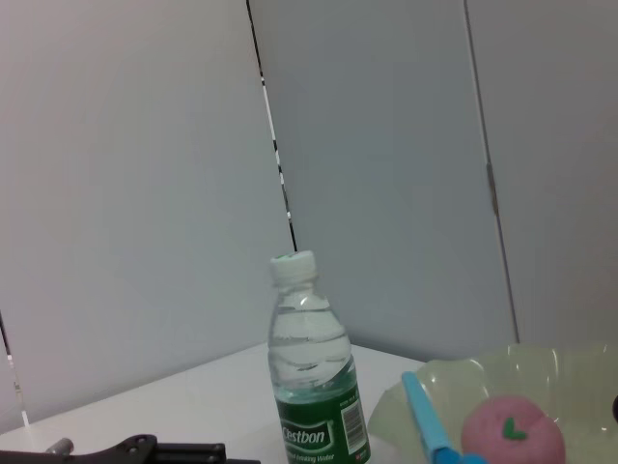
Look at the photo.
**Depth estimate for the surface at 250,448, please. (in cm) Digits only.**
52.7

**Out of the surface at 201,380 and the surface at 317,420, which is closer in?**
surface at 317,420

**Let me know the depth of the surface at 517,287. (in cm) Digits only.**
54.4

**Between the surface at 89,339 and the surface at 575,21, what's closest to the camera?**
surface at 575,21

**Any idea how far the surface at 201,380 is from the surface at 575,21? (in cm) Digits only.**
57.1

**dist the surface at 89,339 to the surface at 517,287? (in cm) Digits only.**
52.0

**If you stretched a string from the surface at 317,420 straight to the surface at 250,448, how long would it be? (in cm) Digits only.**
16.5

